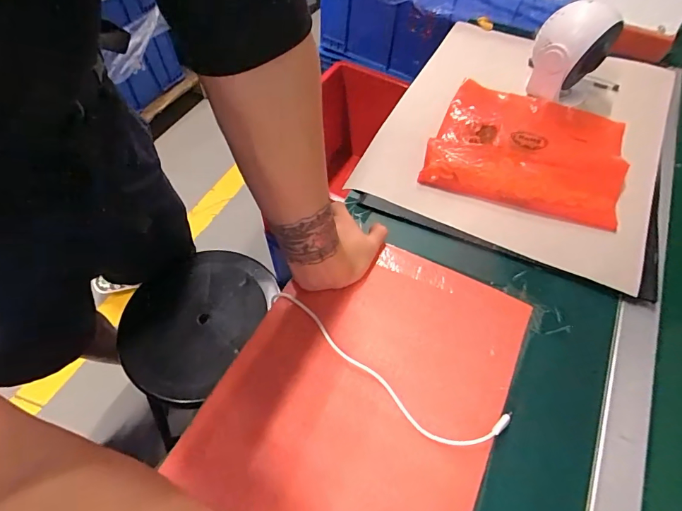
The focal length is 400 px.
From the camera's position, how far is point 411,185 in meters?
0.548

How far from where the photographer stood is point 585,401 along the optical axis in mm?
399

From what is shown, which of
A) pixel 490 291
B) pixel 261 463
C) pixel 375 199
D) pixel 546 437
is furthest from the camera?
pixel 375 199

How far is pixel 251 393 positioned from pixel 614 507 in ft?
1.102

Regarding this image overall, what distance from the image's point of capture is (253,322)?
2.561 ft

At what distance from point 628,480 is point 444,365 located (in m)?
0.179

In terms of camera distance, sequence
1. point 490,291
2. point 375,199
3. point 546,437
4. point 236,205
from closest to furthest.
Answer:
point 546,437, point 490,291, point 375,199, point 236,205

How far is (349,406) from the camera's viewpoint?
382 millimetres

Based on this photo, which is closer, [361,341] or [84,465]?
[84,465]

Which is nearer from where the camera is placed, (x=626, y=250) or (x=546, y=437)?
(x=546, y=437)

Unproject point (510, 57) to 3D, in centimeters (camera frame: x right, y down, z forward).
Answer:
(32.6, -38.0, 76.8)

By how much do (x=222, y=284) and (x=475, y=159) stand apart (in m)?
0.542

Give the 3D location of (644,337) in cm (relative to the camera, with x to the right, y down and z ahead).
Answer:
(32.8, 8.9, 43.2)

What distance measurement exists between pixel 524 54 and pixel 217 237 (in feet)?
3.505

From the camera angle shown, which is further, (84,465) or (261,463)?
(261,463)

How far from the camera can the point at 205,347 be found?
757 millimetres

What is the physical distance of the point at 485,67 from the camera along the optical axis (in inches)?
32.07

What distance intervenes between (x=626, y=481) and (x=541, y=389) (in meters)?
0.098

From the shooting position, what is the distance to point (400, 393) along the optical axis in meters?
0.394

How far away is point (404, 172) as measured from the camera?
0.554m

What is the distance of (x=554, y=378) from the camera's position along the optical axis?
0.418m

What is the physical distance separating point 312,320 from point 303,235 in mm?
111

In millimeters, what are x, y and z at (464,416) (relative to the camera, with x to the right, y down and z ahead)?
(117, 153, 378)
